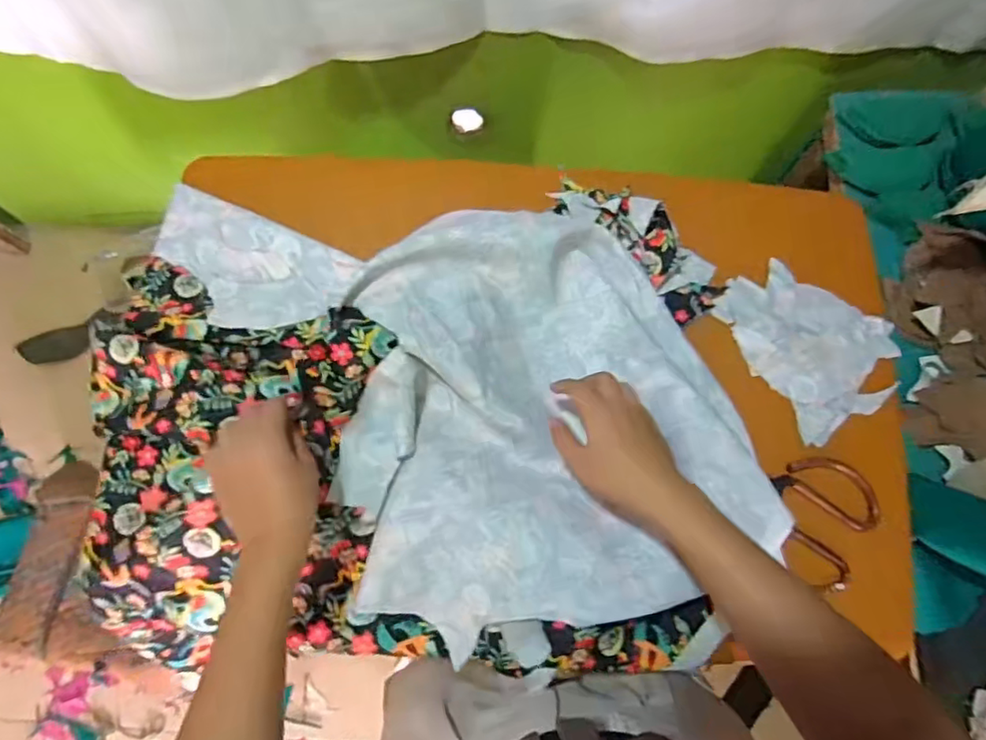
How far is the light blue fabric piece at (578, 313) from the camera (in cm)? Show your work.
Opposite edges: (332, 492), (779, 495)
True size ~ 39.9 cm
Size in the image = sqrt((779 - 332)**2 + (495 - 492)**2) = 447 px
Focal length ~ 590 px
Distance from the camera = focal length * true size / size in the image = 590 * 39.9 / 447 = 52.7 cm
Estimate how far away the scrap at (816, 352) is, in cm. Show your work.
Opposite edges: (769, 259), (881, 406)
True size ~ 18.8 cm
Size in the image = sqrt((881 - 769)**2 + (406 - 259)**2) = 185 px
Distance from the camera = focal length * true size / size in the image = 590 * 18.8 / 185 = 60.0 cm
